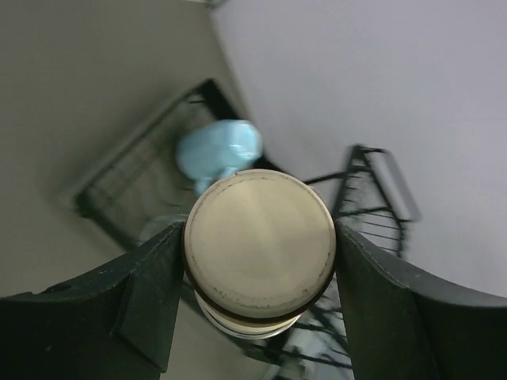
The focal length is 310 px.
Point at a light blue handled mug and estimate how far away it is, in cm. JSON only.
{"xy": [219, 150], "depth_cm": 43.5}
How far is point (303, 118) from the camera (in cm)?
68.4
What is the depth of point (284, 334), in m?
0.528
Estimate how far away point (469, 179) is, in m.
0.544
